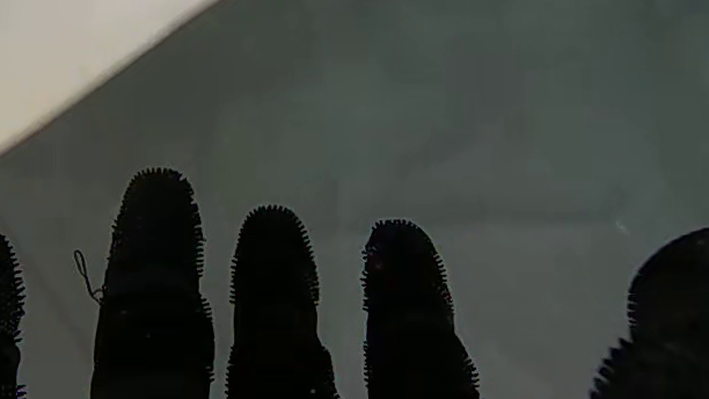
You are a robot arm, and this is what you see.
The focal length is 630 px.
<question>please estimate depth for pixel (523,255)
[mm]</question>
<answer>444 millimetres</answer>
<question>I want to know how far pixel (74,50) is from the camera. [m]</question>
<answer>0.392 metres</answer>
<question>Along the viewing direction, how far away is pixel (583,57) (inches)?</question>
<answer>18.3 inches</answer>
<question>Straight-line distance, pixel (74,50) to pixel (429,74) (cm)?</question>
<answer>24.0 centimetres</answer>
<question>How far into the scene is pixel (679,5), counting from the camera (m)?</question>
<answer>0.478 metres</answer>
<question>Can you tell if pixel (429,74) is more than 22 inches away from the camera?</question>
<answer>no</answer>
